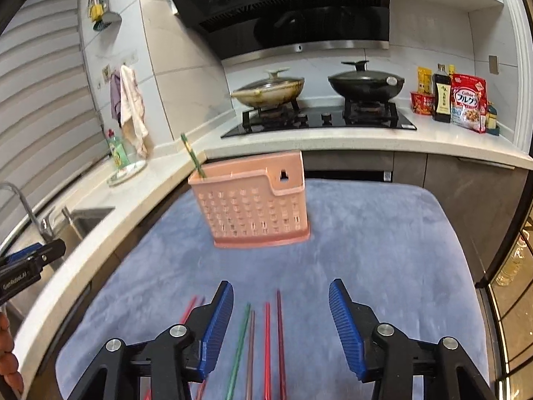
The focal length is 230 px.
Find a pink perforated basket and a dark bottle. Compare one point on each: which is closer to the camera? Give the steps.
Pink perforated basket: at (252, 200), depth ≈ 36.3 cm
Dark bottle: at (441, 115), depth ≈ 72.9 cm
Depths: 36.3 < 72.9
Answer: pink perforated basket
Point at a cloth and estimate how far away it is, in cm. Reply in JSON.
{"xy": [134, 129], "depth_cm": 75.9}
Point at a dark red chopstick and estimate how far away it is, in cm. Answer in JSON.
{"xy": [278, 295], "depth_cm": 33.4}
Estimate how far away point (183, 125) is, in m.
0.865
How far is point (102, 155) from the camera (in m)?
0.875
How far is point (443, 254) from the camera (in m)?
0.327
